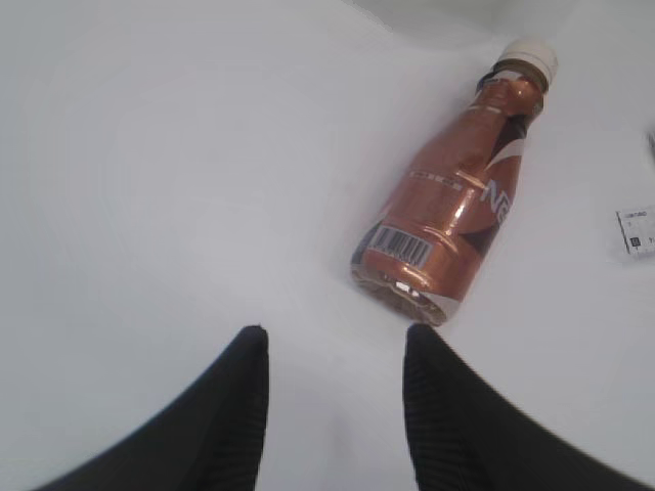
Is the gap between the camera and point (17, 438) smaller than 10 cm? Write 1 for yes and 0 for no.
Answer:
0
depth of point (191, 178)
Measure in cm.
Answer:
Looks like 29.0 cm.
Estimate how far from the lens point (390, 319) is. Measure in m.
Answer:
The depth is 0.274 m.
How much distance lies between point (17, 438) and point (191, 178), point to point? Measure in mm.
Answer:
roughly 157 mm
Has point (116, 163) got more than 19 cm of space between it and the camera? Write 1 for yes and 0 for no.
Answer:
1
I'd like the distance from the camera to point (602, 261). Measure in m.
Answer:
Somewhere near 0.289 m.
